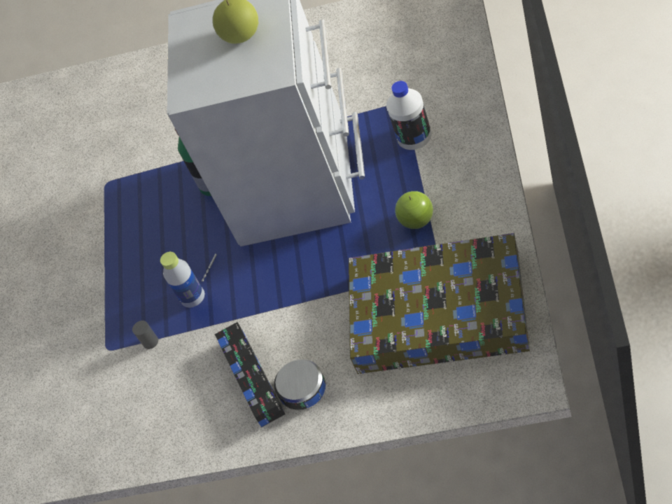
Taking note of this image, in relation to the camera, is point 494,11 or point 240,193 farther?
point 494,11

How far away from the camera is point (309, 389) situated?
79.05 inches

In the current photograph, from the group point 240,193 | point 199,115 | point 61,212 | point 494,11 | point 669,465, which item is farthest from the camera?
point 494,11

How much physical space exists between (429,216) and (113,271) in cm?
63.3

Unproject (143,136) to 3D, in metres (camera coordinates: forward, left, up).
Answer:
(2.509, 0.406, 0.243)

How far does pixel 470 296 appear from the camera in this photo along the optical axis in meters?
2.008

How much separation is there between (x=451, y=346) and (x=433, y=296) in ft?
0.334

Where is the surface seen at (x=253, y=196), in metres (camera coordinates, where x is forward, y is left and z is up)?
(2.154, 0.149, 0.101)

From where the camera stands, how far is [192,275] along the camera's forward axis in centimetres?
217.0

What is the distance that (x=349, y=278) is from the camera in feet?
6.862

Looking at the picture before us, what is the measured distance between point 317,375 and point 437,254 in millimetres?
298

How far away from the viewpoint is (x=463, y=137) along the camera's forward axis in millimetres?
2288

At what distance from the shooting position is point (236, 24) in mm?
1974

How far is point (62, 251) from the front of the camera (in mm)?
2378

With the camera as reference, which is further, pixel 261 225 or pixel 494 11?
pixel 494 11

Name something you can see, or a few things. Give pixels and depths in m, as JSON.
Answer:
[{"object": "cylinder", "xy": [145, 334], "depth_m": 2.148}, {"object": "can", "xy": [299, 384], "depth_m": 2.018}]

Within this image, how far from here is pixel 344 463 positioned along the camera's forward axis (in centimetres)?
285.5

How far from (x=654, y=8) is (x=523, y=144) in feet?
1.973
